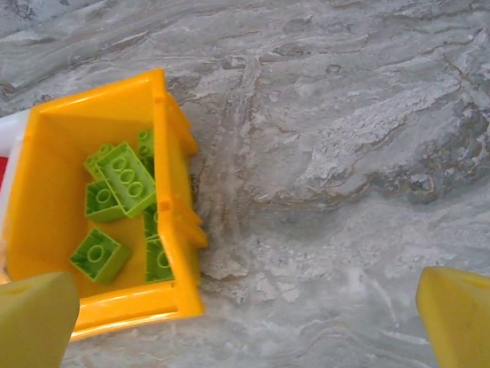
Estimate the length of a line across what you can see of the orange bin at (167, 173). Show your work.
True size ≈ 18.2 cm
Edges: (65, 97), (112, 329)
Apparent size = √((112 - 65)² + (329 - 97)²) = 237 px
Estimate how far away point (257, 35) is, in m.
0.382
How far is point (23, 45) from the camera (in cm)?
49.4
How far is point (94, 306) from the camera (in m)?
0.226
